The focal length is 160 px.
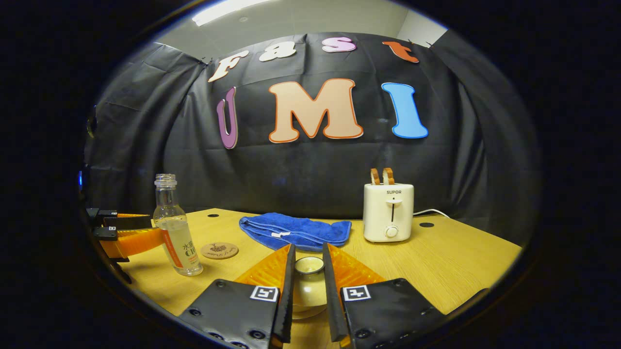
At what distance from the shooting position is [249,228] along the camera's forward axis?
462 mm

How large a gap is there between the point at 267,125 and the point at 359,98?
44.7cm

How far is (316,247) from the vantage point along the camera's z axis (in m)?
0.342

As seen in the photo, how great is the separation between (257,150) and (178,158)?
638 millimetres

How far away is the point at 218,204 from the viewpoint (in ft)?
2.446

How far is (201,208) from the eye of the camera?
0.756 m

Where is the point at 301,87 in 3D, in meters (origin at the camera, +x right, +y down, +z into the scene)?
(-0.047, -0.491, 0.631)

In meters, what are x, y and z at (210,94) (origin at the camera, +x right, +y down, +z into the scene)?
(-0.656, -0.622, 0.719)

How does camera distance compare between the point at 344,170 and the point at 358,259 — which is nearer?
the point at 358,259

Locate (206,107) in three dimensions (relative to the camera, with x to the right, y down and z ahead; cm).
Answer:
(-65.3, -49.9, 71.6)

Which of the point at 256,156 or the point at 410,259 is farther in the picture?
the point at 256,156

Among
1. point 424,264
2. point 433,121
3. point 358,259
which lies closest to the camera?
point 424,264

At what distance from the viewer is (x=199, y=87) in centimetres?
72.8

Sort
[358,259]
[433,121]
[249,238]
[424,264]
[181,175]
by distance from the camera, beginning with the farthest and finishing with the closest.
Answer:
[181,175] > [433,121] > [249,238] > [358,259] > [424,264]

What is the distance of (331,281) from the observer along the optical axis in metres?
0.077

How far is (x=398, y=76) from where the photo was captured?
54.7 cm

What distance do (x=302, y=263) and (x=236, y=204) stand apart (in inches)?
28.64

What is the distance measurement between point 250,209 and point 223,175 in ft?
0.804

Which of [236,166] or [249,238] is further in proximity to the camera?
[236,166]

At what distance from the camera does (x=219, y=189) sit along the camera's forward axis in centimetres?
73.3

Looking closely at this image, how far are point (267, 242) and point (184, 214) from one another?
0.231 m

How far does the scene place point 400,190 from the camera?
343 millimetres

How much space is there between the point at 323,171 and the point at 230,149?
0.480m
